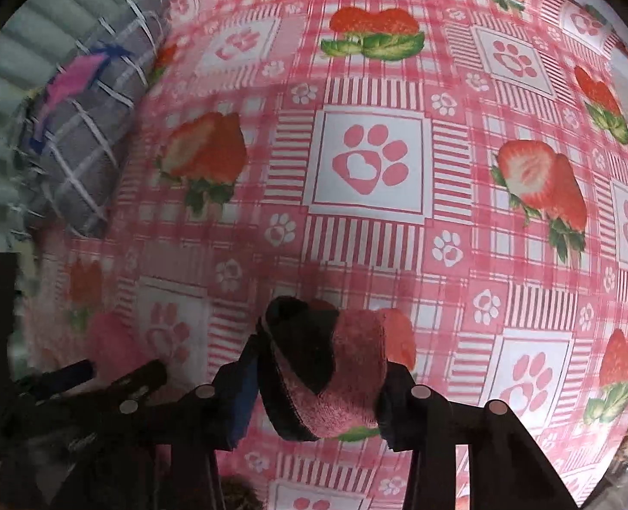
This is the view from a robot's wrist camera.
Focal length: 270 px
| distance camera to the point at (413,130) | 14.2 cm |
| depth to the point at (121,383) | 11.2 cm |
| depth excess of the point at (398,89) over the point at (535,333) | 3.2 cm |
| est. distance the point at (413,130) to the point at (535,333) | 14.7 cm |
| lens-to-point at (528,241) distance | 12.2 cm |
